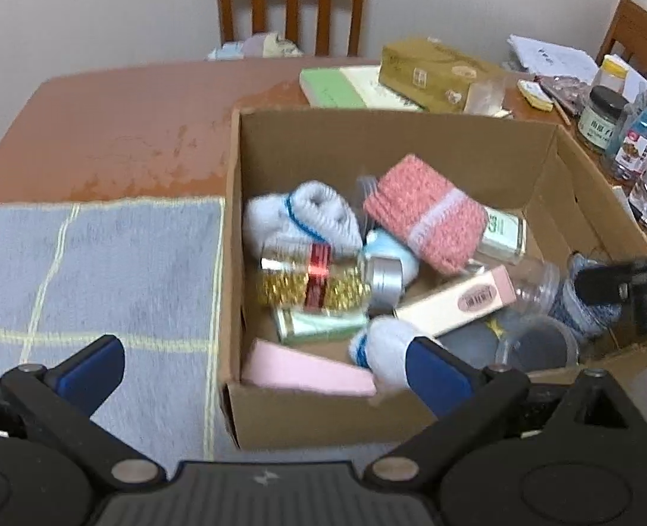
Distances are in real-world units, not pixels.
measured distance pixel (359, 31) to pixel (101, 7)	68.7 cm
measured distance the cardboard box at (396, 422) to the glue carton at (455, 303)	9.5 cm
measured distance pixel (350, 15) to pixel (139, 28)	56.5 cm
